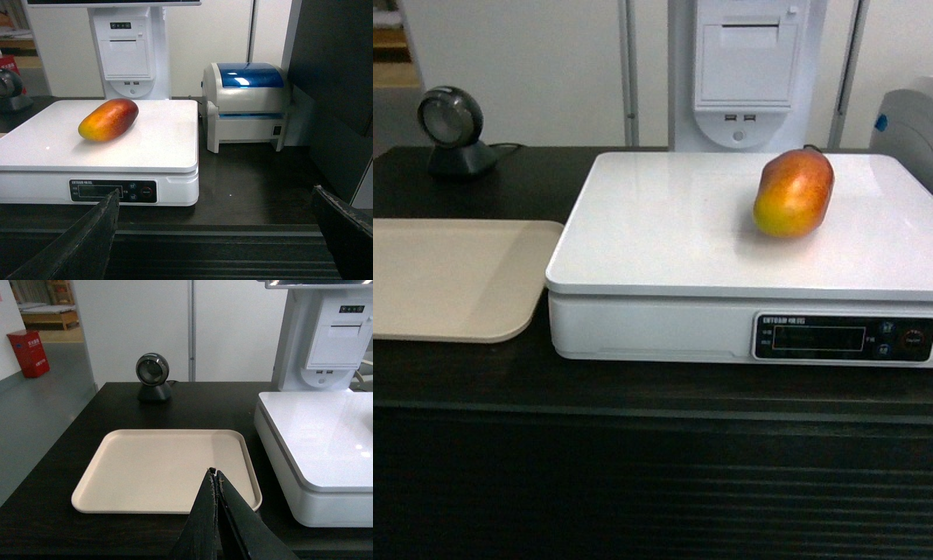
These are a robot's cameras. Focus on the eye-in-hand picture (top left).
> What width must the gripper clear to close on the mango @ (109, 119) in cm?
5.8 cm.
